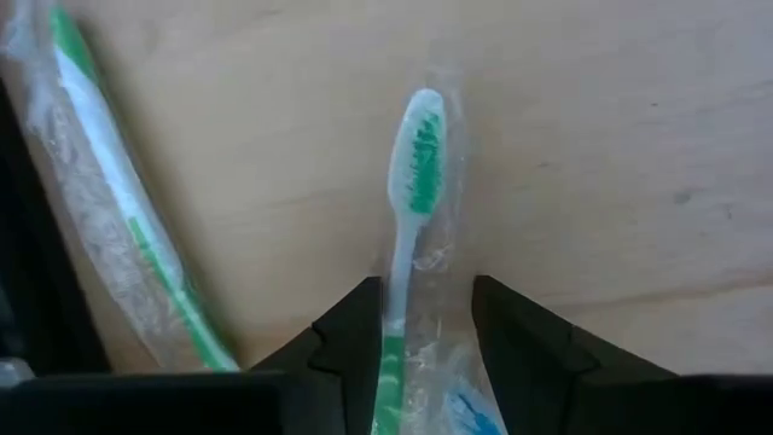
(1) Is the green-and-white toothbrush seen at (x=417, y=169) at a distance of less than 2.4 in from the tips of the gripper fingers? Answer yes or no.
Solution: yes
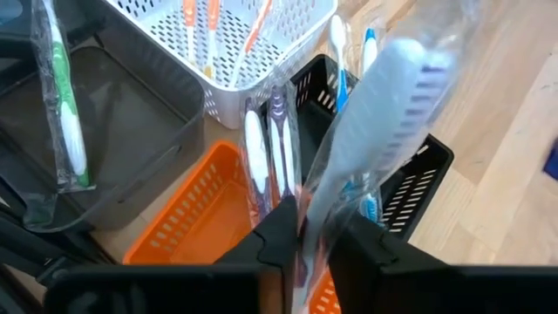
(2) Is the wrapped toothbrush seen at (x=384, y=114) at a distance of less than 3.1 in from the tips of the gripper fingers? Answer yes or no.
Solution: yes
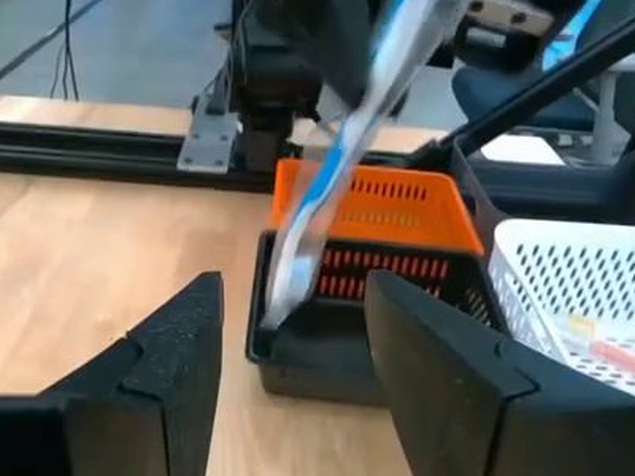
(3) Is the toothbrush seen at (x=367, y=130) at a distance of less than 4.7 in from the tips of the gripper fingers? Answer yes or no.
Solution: yes
